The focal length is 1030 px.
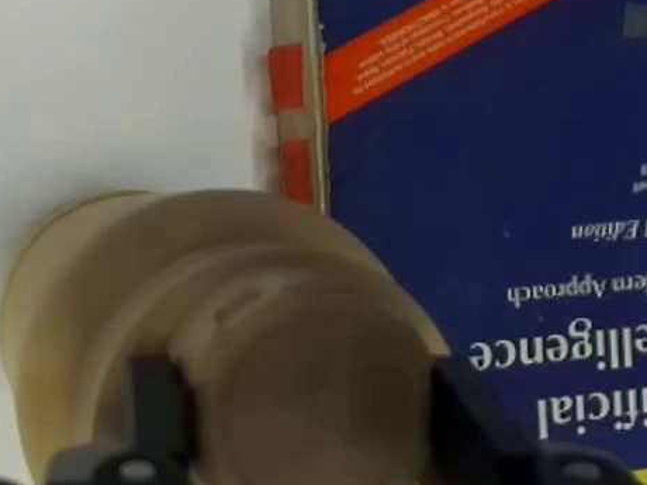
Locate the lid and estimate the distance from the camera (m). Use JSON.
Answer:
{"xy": [317, 397], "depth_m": 0.162}

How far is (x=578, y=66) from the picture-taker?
452 millimetres

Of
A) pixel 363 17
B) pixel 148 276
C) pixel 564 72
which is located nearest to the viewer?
pixel 148 276

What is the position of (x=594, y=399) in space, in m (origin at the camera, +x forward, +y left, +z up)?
(0.456, -0.109, -0.066)

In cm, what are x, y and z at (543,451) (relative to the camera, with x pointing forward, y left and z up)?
(13.9, -2.7, -2.7)

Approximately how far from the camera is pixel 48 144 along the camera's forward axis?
0.416 meters

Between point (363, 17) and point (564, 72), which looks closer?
point (363, 17)

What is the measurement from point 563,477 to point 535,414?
322mm

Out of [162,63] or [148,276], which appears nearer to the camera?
[148,276]

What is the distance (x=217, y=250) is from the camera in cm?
18.8

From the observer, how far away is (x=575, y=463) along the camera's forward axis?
0.447ft

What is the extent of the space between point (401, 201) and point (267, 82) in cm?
7.8

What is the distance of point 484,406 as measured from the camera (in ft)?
0.501

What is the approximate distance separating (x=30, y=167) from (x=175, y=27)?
0.084 m

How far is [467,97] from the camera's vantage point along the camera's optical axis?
43.4 cm

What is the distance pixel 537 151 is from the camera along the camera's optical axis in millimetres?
446

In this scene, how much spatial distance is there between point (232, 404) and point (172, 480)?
1.37 inches

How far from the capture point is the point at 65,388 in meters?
0.191
